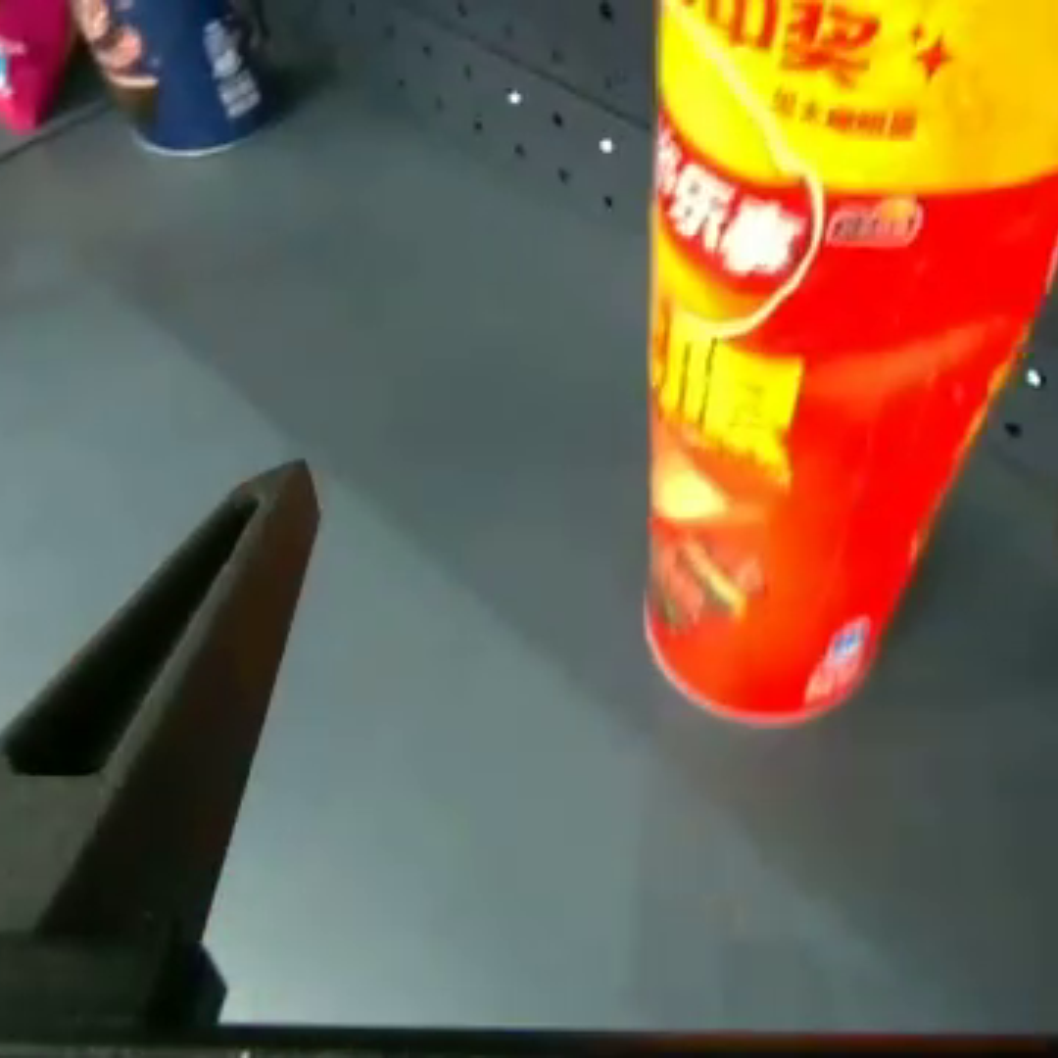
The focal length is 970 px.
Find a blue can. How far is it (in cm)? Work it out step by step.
Pixel: (171, 45)
Edges: (104, 77), (260, 77)
Apparent span = 260 - 104 = 156 px
True span ≈ 6.0 cm
Depth = focal length · true span / apparent span = 970 · 6.0 / 156 = 37.3 cm
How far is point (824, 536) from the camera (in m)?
0.188
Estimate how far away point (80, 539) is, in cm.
30.5
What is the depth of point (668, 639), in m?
0.259
